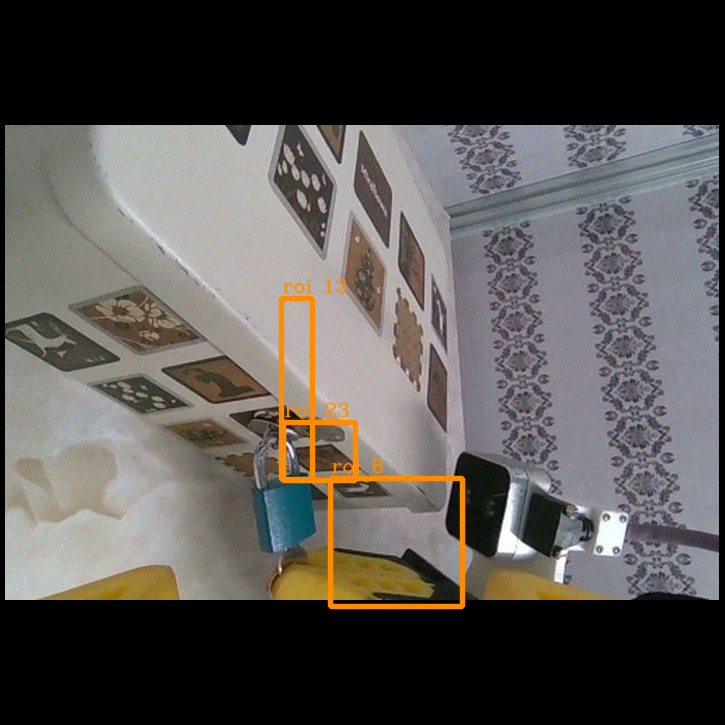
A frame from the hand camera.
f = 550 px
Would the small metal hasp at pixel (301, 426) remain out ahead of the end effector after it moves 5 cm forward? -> Yes
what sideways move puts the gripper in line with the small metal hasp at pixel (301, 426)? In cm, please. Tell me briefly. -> 1.1 cm left, more or less.
